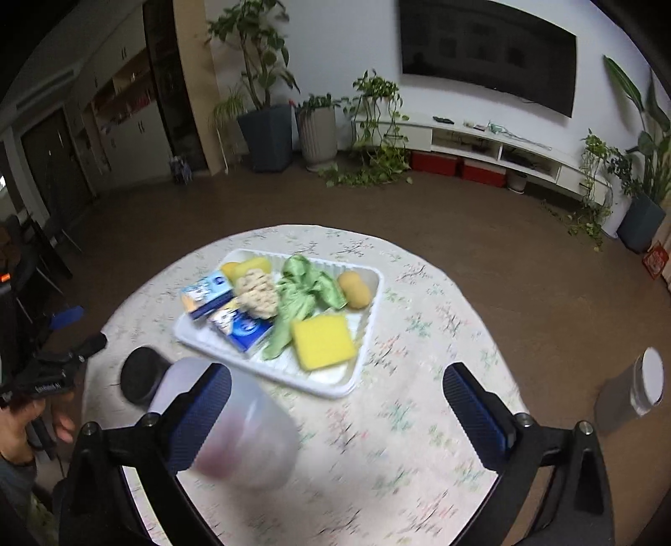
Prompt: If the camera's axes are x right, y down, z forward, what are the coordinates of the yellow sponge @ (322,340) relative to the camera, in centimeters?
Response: (-1.6, 5.6, 29.5)

